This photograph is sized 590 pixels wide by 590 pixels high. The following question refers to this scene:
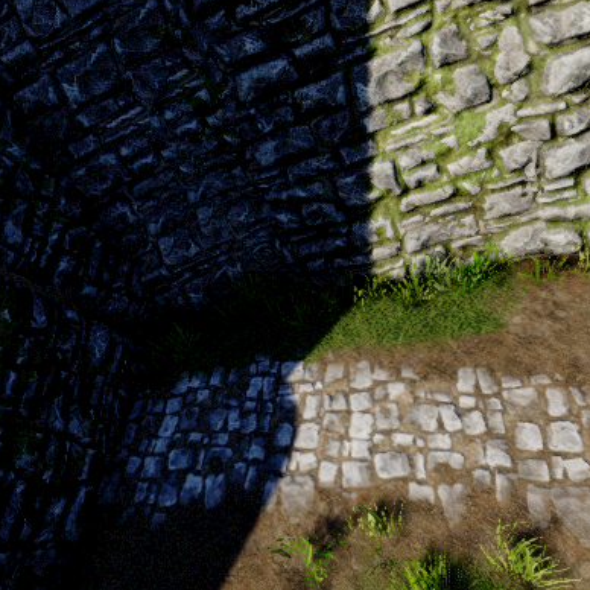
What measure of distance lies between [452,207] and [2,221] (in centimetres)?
607

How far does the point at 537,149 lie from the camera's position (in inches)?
253

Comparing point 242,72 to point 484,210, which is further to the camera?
point 484,210

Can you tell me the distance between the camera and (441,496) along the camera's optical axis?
5607 millimetres

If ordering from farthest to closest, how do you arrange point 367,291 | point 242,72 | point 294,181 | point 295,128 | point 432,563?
point 367,291 → point 294,181 → point 295,128 → point 242,72 → point 432,563

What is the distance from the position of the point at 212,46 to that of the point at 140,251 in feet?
11.0

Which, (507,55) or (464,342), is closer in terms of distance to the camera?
(507,55)

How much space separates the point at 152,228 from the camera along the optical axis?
24.3 ft

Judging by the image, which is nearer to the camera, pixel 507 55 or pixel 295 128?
pixel 507 55

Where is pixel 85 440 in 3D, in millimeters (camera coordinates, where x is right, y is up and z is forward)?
(-2855, -1955, 6486)

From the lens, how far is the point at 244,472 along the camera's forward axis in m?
6.35

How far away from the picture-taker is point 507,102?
613 centimetres

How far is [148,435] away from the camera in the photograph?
23.3ft

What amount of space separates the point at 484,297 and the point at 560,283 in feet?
3.00

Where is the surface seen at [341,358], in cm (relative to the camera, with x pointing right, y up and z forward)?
(60, -85, 707)

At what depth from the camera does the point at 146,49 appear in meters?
6.06

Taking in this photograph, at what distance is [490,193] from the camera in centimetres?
683

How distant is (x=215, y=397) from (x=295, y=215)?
295 cm

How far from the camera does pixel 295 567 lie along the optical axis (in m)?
5.50

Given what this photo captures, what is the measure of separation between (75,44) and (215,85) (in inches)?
77.8

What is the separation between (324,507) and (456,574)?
1.40m

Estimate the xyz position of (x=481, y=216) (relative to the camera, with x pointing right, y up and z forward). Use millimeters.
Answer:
(2524, 1118, 7061)

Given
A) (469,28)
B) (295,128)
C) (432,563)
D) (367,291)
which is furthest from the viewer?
(367,291)
